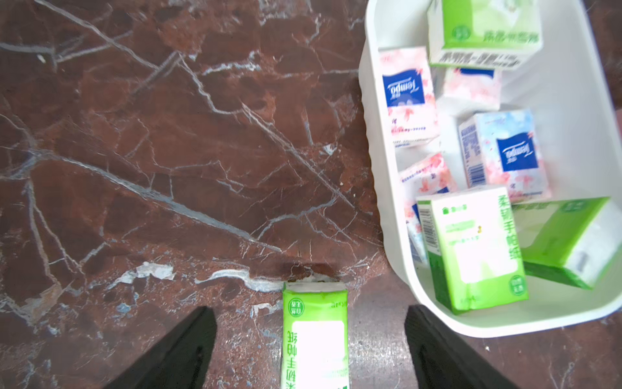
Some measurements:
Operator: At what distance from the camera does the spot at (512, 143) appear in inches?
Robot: 7.2 inches.
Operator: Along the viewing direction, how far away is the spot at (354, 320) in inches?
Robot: 7.5 inches.
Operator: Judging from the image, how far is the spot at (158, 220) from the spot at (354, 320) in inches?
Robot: 7.5 inches.
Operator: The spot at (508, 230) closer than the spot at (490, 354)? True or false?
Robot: True.
